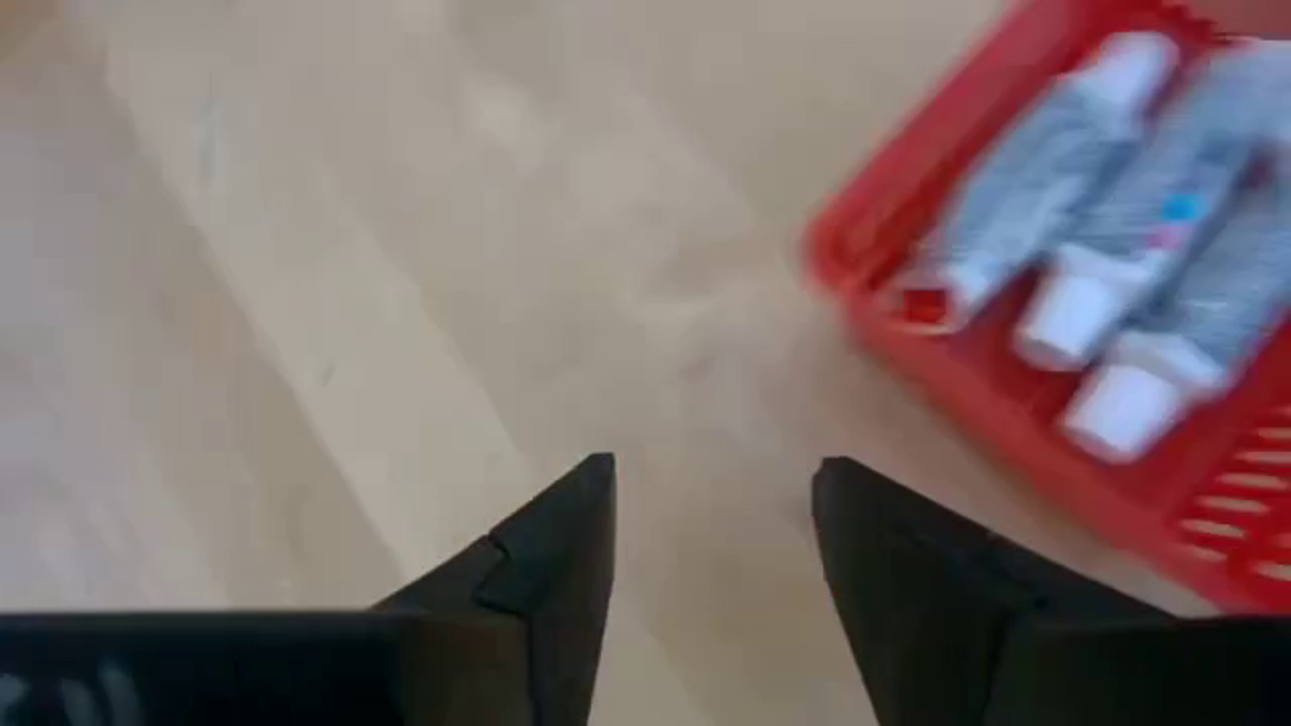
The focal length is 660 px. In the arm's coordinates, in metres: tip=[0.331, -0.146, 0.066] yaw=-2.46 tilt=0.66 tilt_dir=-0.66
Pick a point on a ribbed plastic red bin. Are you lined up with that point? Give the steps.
Ribbed plastic red bin: pixel (1191, 507)
Where the gripper would land, going straight down: (735, 512)
Error right in the image ~ 0.110 m
Error up in the image ~ 0.001 m
Image right, in the arm's axes = (cos(yaw), sin(yaw)) = (cos(-2.46), sin(-2.46)) = (-0.777, -0.630)
Image up, in the arm's axes = (-sin(yaw), cos(yaw)) = (0.630, -0.777)
Move = error right * image right + error up * image up = 0.110 * (-0.777, -0.630) + 0.001 * (0.630, -0.777) = (-0.085, -0.070) m
Target = tip + move = (0.331, -0.146) + (-0.085, -0.070) = (0.246, -0.216) m
Distance to move = sqrt((-0.085)**2 + (-0.070)**2) = 0.110 m
Lined up (within 0.02 m)? 0.110 >= 0.02, so no
